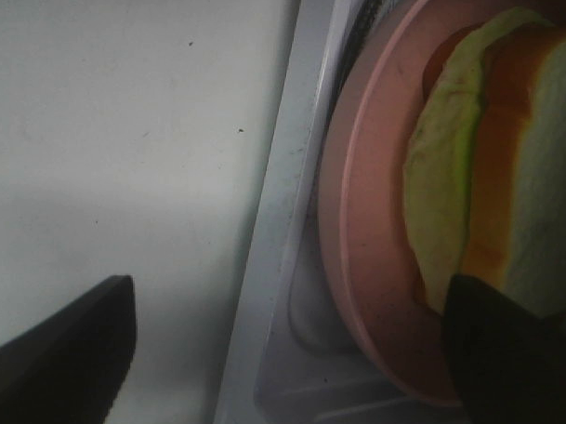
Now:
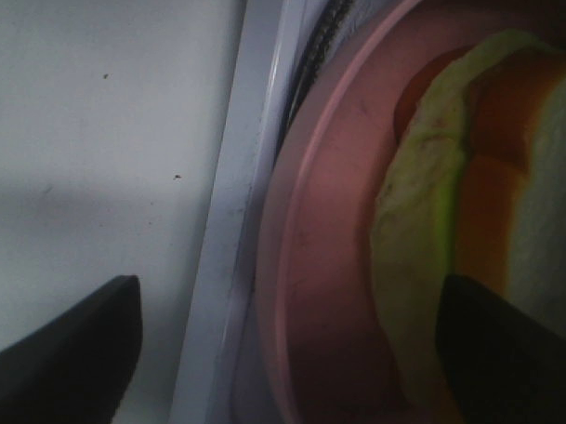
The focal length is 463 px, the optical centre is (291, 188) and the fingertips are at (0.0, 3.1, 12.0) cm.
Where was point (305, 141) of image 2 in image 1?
[360, 93]
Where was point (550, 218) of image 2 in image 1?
[548, 156]
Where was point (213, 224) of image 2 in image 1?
[273, 165]
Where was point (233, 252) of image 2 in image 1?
[295, 182]
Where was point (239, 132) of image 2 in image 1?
[298, 88]
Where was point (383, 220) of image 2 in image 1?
[414, 158]
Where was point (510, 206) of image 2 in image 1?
[516, 144]
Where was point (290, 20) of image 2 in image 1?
out of view
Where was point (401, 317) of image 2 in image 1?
[428, 239]
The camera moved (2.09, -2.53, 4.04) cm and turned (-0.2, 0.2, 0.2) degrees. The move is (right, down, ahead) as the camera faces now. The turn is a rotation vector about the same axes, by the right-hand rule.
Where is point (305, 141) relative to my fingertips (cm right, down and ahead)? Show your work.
Match in image 1: (360, 93)
Lens distortion: small
Corrected for the turn = (360, 93) rotated by (0.2, -0.2, -0.2) degrees = (358, 91)
Parallax in x = 358 - 305 = 53 px
Pixels from centre = 358 - 291 = 67 px
Depth = (focal length * move right - pixels from centre * move ahead) / parallax = (463 * 2.09 - 67 * 4.04) / 53 = (967.67 - 270.68) / 53 = 696.99 / 53 = 13.2 cm
Right of the camera = (x - centre x) * depth / focal length = (305 - 291) * 13.2 / 463 = 0.4 cm
Down from the camera = (y - centre y) * depth / focal length = (141 - 188) * 13.2 / 463 = -1.3 cm
From the fingertips = (right, down, depth) - fingertips = (0.4, -1.3, 13.2) - (0.0, 3.1, 12.0) = (0.4, -4.4, 1.2) cm
Would closing now pinch that exact spot? no
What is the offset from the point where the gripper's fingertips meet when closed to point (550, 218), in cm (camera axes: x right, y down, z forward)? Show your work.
Match in image 1: (548, 156)
Lens distortion: small
Corrected for the turn = (548, 156) rotated by (0.2, -0.2, -0.2) degrees = (546, 154)
Parallax in y = 154 - 218 = -64 px
Pixels from centre = 154 - 188 = -34 px
Depth = (focal length * move down - pixels from centre * move ahead) / parallax = (463 * (-2.53) - (-34) * 4.04) / (-64) = (-1171.39 - (-137.36)) / (-64) = -1034.03 / (-64) = 16.2 cm
Right of the camera = (x - centre x) * depth / focal length = (550 - 291) * 16.2 / 463 = 9.1 cm
Down from the camera = (y - centre y) * depth / focal length = (218 - 188) * 16.2 / 463 = 1.0 cm
From the fingertips = (right, down, depth) - fingertips = (9.1, 1.0, 16.2) - (0.0, 3.1, 12.0) = (9.1, -2.1, 4.2) cm
Would closing now pinch that exact spot? no
